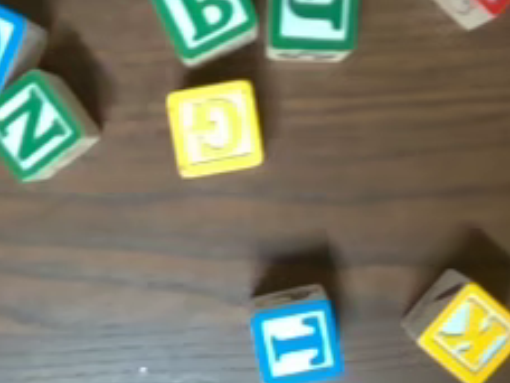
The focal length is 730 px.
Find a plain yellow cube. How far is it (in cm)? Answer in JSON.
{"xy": [218, 139], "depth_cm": 25.8}
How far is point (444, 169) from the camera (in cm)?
29.0
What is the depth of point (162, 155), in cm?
28.9
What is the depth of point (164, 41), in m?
0.28
